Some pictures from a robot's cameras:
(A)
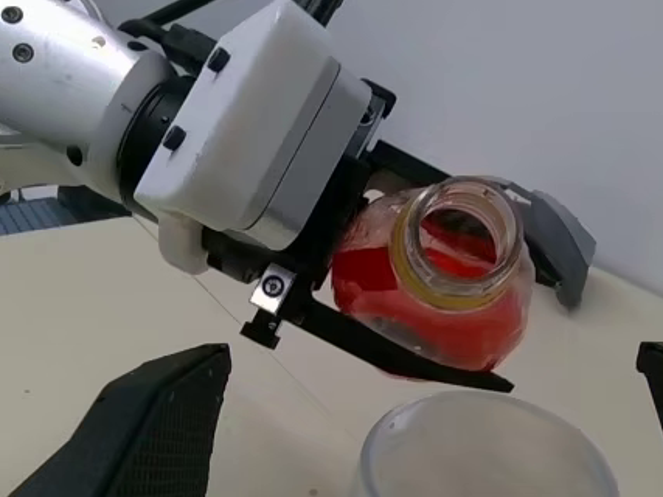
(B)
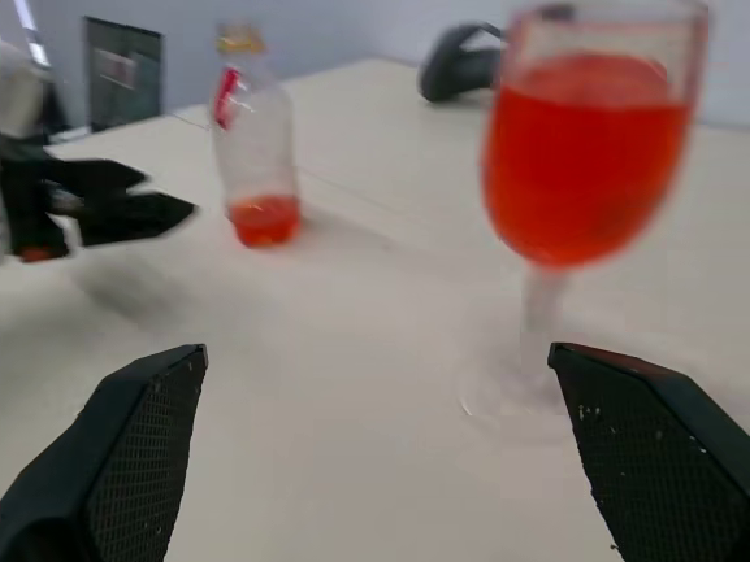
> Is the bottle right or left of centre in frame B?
left
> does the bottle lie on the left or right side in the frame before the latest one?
right
